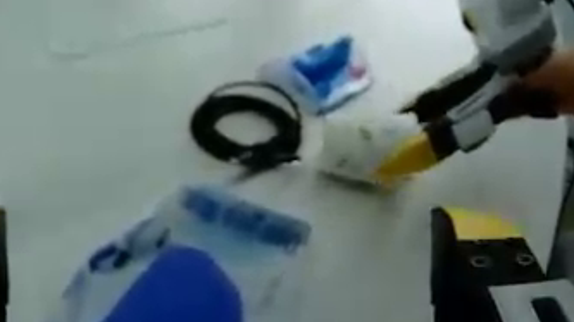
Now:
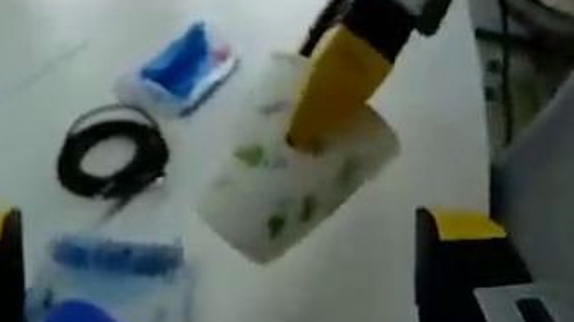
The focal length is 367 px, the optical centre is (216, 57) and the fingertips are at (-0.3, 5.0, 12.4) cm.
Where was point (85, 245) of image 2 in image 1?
[218, 200]
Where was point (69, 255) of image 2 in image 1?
[199, 206]
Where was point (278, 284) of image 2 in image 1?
[377, 284]
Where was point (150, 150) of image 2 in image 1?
[288, 135]
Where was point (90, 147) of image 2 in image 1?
[229, 114]
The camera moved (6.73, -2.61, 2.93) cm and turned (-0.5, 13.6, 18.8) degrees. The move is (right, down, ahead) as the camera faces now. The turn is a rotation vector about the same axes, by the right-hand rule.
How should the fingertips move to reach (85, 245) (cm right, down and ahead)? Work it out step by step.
Match in image 1: (218, 200)
Lens distortion: too large to triangulate
Depth by eye ~ 21.4 cm
Right of the camera ~ -8.9 cm
Down from the camera ~ 12.8 cm
From the fingertips = (right, down, depth) - fingertips = (-8.9, 12.8, 21.4) - (-0.3, 5.0, 12.4) = (-8.6, 7.8, 9.0) cm
Between the fingers? no
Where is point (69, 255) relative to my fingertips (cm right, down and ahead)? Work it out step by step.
Match in image 1: (199, 206)
Lens distortion: too large to triangulate
Depth by eye ~ 21.0 cm
Right of the camera ~ -10.1 cm
Down from the camera ~ 13.6 cm
From the fingertips = (right, down, depth) - fingertips = (-10.1, 13.6, 21.0) - (-0.3, 5.0, 12.4) = (-9.8, 8.6, 8.6) cm
Between the fingers? no
